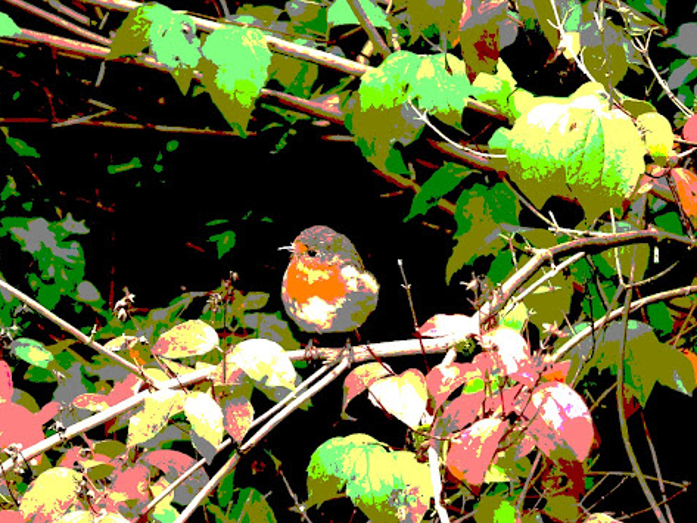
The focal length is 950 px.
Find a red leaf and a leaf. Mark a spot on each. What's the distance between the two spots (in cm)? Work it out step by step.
Red leaf: at (5, 426), depth: about 86.4 cm
Leaf: at (575, 152), depth: about 59.9 cm
Difference across the image: about 48.6 cm
Depth difference = 86.4 - 59.9 = 26.5 cm
Distance = sqrt(difference across the image^2 + depth difference^2) = sqrt(48.6^2 + 26.5^2) = 55.4 cm
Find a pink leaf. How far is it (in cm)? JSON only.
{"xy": [560, 422], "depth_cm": 61.9}
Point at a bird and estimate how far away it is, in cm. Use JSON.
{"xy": [327, 283], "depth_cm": 84.7}
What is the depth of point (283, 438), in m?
1.07
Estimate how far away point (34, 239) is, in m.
1.11
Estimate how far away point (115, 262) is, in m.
1.14
